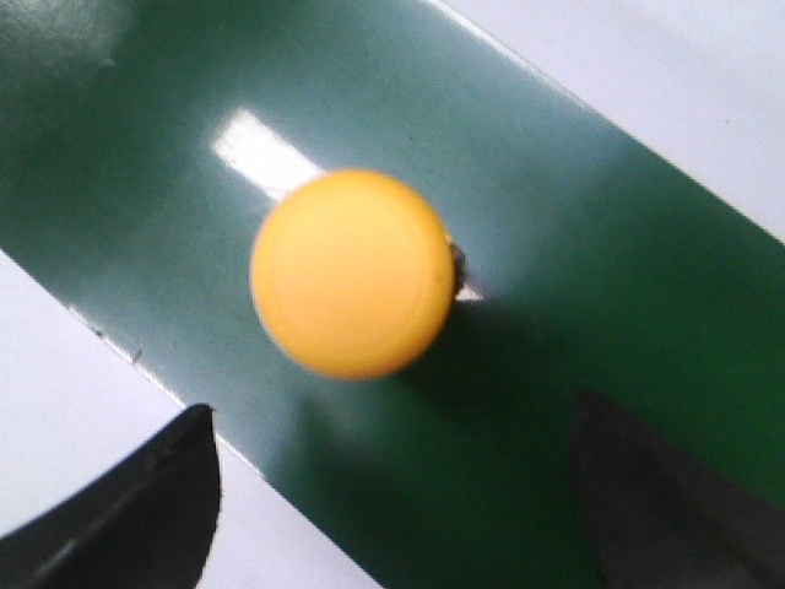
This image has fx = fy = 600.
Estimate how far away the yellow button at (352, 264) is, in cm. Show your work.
Actual size ≈ 3.6 cm
Edges: (352, 171), (352, 378)
Apparent size = 378 - 171 = 207 px
Distance = focal length × actual size / apparent size = 600 × 3.6 / 207 = 10.4 cm
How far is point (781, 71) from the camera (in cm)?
24.8
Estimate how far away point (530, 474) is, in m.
0.175
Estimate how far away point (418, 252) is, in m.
0.099
